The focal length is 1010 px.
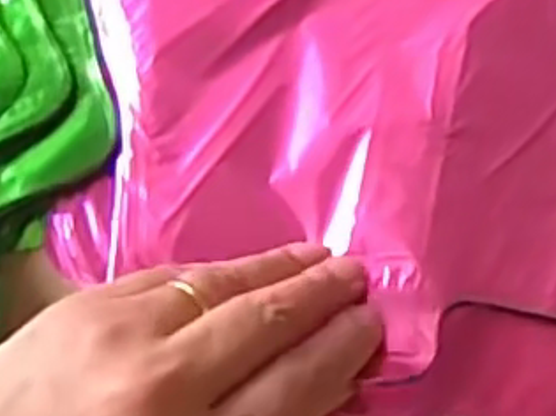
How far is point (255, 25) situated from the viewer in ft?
1.182

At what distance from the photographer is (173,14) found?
1.199 feet

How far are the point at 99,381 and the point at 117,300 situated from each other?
28mm

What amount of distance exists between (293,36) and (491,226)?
10.0 cm

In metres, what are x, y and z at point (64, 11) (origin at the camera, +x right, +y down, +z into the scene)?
(-0.077, -0.072, 0.376)

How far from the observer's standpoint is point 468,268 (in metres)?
0.311

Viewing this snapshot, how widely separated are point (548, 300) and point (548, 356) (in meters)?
0.017

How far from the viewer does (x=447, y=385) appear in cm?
30.4

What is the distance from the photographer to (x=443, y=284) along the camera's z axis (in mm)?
309

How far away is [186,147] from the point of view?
34.7 cm

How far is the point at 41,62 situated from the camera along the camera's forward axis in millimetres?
366

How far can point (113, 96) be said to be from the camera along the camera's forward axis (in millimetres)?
359

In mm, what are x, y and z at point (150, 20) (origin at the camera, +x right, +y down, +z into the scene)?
(-45, -68, 366)

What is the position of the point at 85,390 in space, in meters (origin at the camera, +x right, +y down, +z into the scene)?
(-0.045, 0.043, 0.249)

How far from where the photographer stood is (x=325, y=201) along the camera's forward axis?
331 mm
